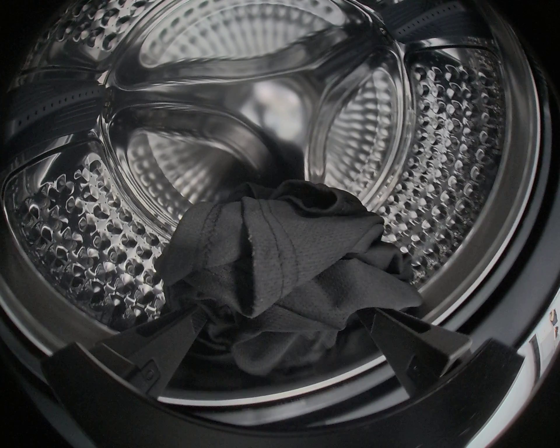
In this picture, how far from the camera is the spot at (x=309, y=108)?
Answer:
Around 14.7 cm.
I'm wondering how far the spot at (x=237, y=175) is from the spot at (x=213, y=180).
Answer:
Around 4.0 cm.
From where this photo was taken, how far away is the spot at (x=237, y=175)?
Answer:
Around 19.6 cm.
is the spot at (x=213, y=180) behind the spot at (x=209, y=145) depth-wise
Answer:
Yes.
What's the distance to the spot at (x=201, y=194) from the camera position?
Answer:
Around 22.1 cm.
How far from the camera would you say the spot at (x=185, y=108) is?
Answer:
Around 13.3 cm.
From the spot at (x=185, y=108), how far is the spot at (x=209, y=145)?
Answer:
Around 5.5 cm.
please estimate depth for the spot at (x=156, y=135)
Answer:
Around 14.8 cm.
